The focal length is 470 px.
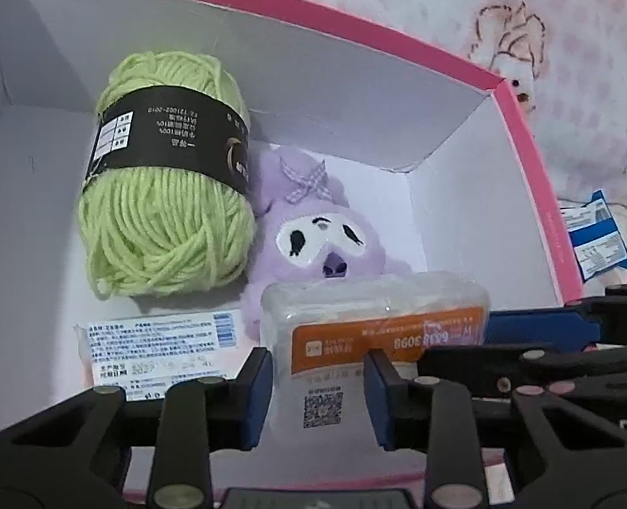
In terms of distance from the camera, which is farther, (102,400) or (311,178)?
(311,178)

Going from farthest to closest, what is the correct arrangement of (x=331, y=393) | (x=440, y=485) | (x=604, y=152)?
(x=604, y=152) > (x=331, y=393) > (x=440, y=485)

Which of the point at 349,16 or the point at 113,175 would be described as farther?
the point at 349,16

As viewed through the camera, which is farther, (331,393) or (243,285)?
(243,285)

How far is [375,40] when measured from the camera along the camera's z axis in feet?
0.75

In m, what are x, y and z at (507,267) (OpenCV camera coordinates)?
(0.105, 0.007, 0.242)

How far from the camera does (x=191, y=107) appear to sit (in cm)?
19.6

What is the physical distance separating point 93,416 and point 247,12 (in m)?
0.20

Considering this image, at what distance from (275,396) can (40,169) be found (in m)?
0.18

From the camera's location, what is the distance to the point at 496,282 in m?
0.25

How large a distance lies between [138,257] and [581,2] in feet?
1.24

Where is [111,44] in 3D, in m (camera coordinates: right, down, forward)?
(-0.104, -0.107, 0.210)

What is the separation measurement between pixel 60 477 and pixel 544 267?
0.22 metres

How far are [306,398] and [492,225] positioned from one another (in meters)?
0.16

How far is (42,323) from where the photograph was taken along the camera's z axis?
19.4 cm

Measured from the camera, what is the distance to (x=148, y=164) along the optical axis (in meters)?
0.18

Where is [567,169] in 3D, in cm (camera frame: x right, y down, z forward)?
(23.8, -7.9, 39.4)

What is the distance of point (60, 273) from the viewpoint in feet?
0.68

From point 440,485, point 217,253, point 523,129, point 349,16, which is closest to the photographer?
point 440,485

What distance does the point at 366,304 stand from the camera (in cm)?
15.7

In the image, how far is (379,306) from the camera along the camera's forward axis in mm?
158

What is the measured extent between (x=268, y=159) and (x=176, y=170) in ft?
0.26

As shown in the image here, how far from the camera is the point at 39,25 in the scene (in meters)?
0.19
